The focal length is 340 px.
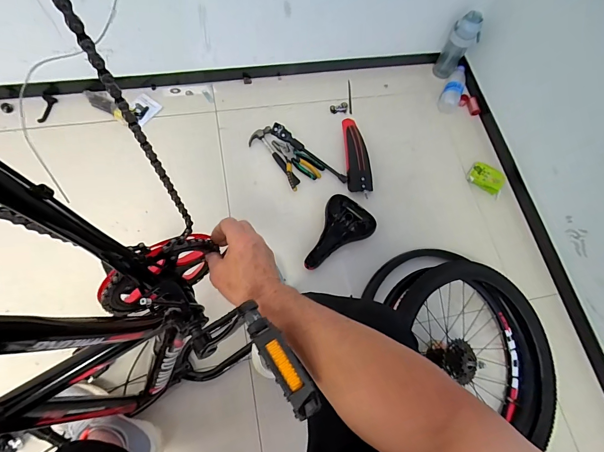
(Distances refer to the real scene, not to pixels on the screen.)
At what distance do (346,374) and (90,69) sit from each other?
1200mm

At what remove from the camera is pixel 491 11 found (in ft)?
3.16

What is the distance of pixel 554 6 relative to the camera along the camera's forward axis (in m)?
0.76

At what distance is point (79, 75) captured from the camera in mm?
1064

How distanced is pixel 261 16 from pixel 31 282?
98.2 cm

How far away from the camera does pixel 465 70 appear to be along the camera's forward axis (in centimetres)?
116.9

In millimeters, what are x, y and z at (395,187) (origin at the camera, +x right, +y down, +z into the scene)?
(303, -124, 1085)

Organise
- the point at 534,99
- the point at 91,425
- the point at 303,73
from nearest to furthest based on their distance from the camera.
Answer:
1. the point at 91,425
2. the point at 534,99
3. the point at 303,73

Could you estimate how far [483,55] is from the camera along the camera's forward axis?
106.7cm

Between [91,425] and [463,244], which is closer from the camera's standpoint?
[91,425]

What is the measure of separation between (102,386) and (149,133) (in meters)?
0.73

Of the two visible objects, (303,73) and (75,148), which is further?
(303,73)

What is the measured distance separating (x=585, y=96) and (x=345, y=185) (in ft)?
1.94

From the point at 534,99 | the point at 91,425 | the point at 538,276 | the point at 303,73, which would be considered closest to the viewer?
the point at 91,425

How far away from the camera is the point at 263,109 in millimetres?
1119

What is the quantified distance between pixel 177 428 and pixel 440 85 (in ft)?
4.38

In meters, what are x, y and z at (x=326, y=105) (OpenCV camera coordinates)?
(0.085, -0.414, 1.155)

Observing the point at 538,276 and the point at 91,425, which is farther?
the point at 538,276

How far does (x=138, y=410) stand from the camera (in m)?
0.79

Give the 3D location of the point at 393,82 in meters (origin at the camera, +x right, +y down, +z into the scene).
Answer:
(0.324, -0.510, 1.191)

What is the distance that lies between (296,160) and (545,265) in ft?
2.72

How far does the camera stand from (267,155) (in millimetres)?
1060

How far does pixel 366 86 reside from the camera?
1189mm
